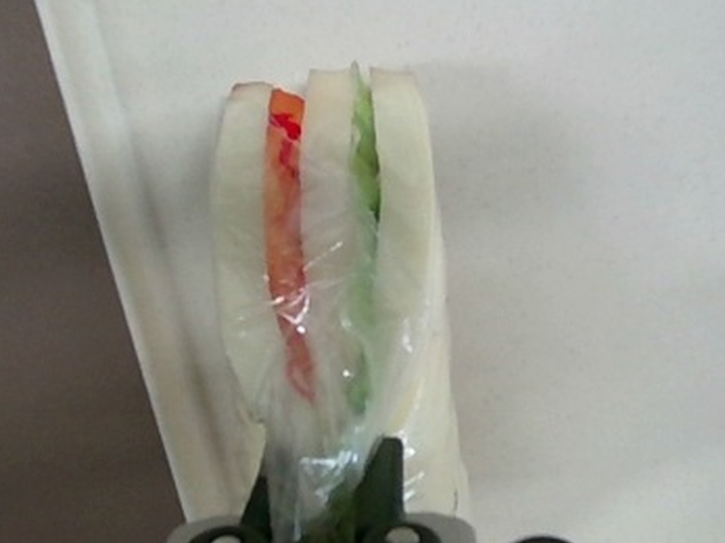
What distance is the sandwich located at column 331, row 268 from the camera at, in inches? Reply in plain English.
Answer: Measured from the camera, the sandwich located at column 331, row 268 is 5.8 inches away.
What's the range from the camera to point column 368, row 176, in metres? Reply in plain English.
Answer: Point column 368, row 176 is at a depth of 0.156 metres.
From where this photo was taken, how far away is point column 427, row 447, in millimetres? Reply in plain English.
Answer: Seen from the camera, point column 427, row 447 lies at a depth of 155 millimetres.
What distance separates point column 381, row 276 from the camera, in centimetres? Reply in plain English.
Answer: The depth of point column 381, row 276 is 14.9 centimetres.
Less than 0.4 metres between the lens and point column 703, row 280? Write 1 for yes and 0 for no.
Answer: 1
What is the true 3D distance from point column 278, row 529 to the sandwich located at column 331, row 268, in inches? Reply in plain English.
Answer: In the real scene, point column 278, row 529 and the sandwich located at column 331, row 268 are separated by 1.8 inches, point to point.
